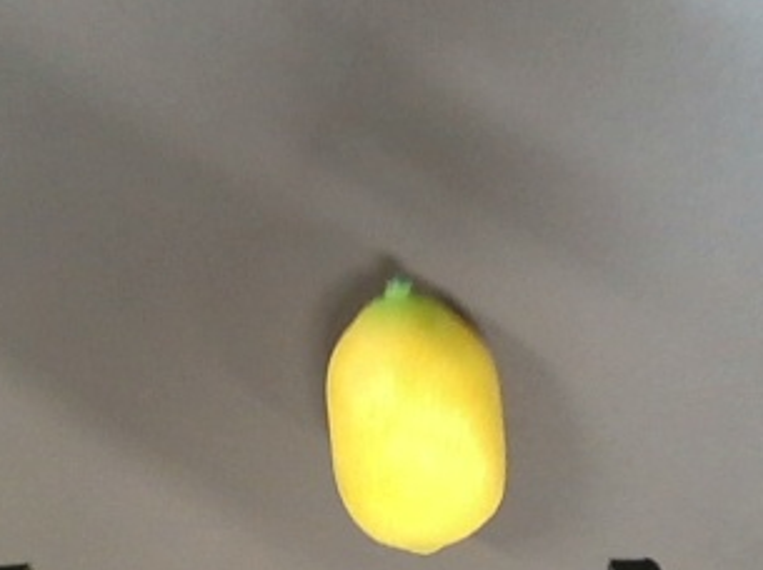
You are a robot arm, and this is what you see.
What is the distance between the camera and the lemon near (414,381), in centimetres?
30.5 cm
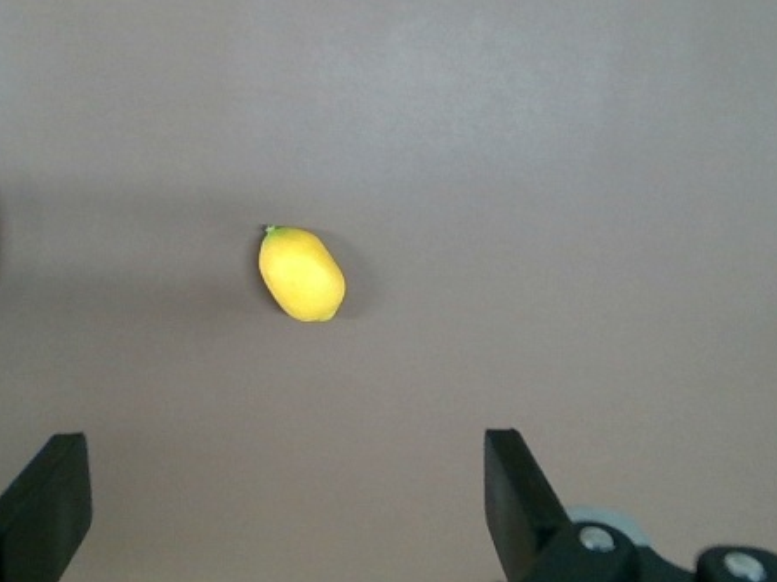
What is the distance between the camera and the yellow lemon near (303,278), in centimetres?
54.4 cm
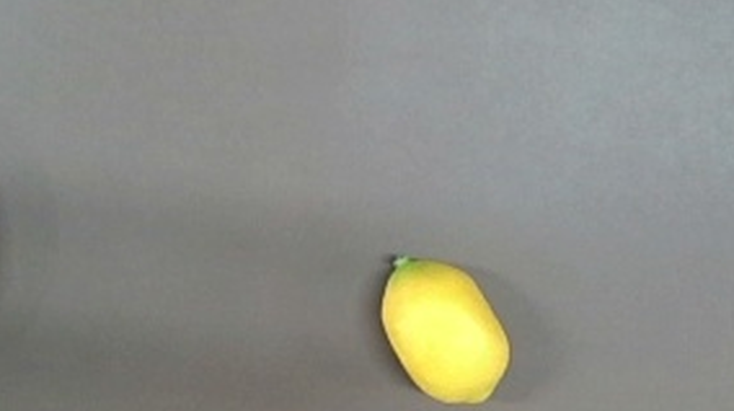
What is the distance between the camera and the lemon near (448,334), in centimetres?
53.8 cm
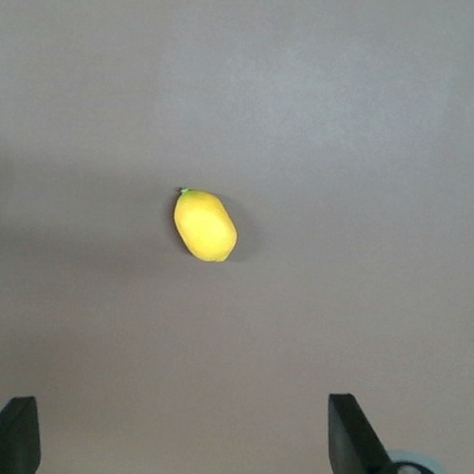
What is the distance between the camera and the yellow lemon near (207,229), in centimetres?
53.5 cm
